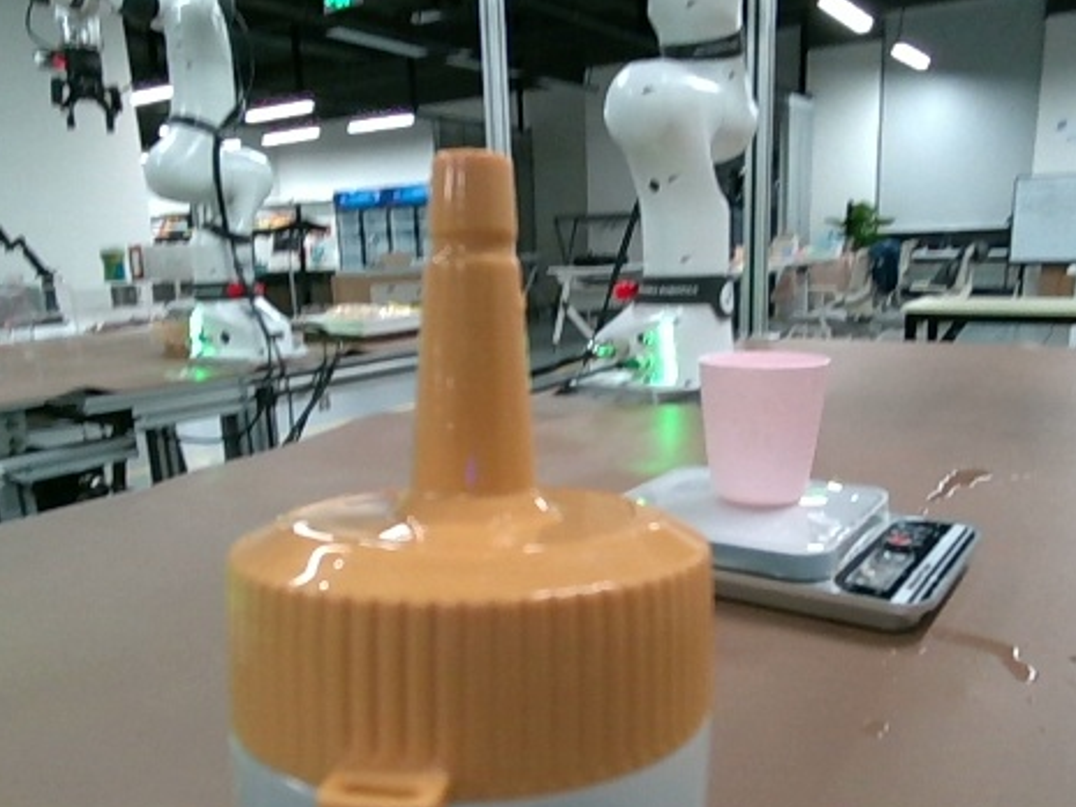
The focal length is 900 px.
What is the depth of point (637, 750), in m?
0.09
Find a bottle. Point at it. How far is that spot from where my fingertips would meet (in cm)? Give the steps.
Where the fingertips would meet: pixel (513, 799), depth ≈ 16.4 cm
Bottle: pixel (470, 648), depth ≈ 7.8 cm
Forward = object depth - fingertip depth = 7.8 - 16.4 = -8.6 cm
Right of the fingertips ≈ 0.2 cm
Down from the fingertips ≈ -4.5 cm
Straight-line distance = sqrt(forward^2 + right^2 + down^2) = sqrt((-8.6)^2 + 0.2^2 + (-4.5)^2) = 9.7 cm
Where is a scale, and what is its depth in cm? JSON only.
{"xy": [831, 556], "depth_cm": 45.8}
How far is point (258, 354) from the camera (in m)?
1.64
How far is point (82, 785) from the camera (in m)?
0.33
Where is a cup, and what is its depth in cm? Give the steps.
Pixel: (760, 394)
Opposite edges: (704, 428), (817, 428)
Size in pixels = 817 - 704 = 113 px
Real size ≈ 6.4 cm
Depth = focal length * real size / size in pixels = 900 * 6.4 / 113 = 51.0 cm
